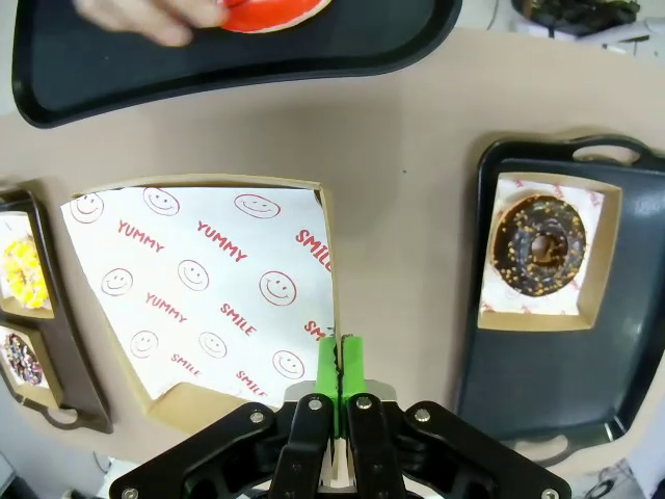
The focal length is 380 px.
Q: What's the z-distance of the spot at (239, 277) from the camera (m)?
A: Approximately 0.162 meters.
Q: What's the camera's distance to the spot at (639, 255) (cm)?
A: It's 32.2 centimeters away.
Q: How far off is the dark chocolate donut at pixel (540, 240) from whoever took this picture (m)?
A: 0.298 meters, roughly.
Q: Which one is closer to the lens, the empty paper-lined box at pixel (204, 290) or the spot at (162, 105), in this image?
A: The empty paper-lined box at pixel (204, 290), it seems.
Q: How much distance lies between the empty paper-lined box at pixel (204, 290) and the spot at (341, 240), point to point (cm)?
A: Looks like 20.3 centimeters.
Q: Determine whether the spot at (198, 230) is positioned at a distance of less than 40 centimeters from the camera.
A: yes
